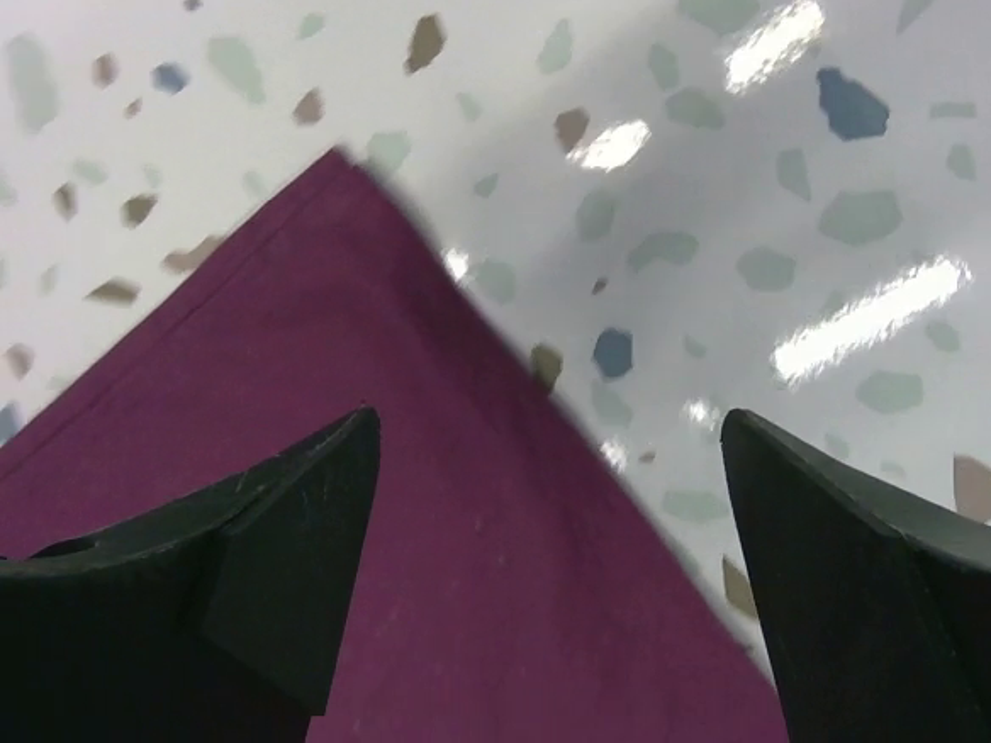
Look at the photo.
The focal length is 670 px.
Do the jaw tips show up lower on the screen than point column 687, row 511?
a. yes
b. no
b
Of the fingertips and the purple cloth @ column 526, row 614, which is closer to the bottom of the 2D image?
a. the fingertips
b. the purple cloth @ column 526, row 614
b
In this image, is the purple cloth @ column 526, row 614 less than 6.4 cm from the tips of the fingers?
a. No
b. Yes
a
